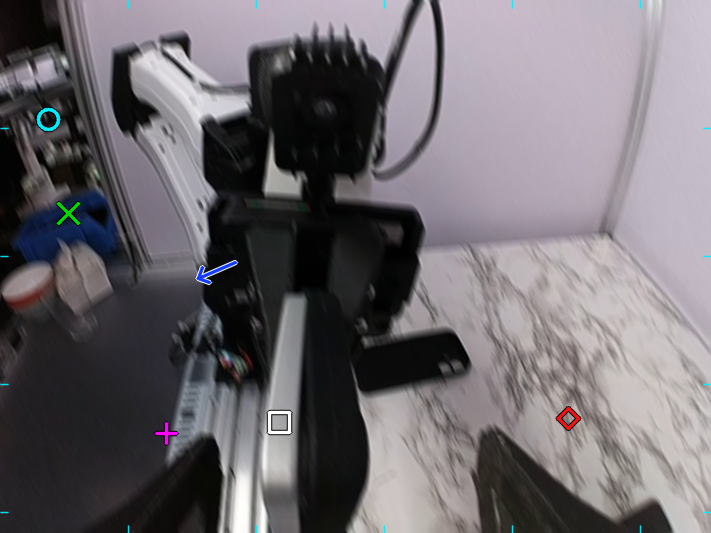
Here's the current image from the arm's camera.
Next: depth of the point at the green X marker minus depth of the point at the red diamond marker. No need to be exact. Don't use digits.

Three hundred fourteen millimetres

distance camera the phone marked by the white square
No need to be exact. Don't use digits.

Seventy-five millimetres

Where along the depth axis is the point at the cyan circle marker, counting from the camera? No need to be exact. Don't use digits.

Five hundred eighty-seven millimetres

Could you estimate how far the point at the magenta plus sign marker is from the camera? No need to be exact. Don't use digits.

Four hundred ten millimetres

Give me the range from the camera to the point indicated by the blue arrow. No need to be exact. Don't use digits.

Six hundred sixty-three millimetres

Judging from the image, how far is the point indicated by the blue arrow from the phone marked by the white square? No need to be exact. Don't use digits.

Six hundred forty-one millimetres

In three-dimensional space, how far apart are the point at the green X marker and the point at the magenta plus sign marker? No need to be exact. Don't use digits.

Six hundred five millimetres

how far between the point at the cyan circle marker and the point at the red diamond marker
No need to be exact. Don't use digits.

One thousand forty millimetres

